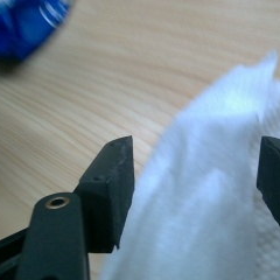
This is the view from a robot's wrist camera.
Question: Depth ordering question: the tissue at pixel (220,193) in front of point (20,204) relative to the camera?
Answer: yep

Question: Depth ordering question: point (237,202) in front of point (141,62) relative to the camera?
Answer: yep

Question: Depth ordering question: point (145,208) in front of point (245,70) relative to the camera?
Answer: yep

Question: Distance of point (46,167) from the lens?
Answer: Estimated at 16.0 cm.

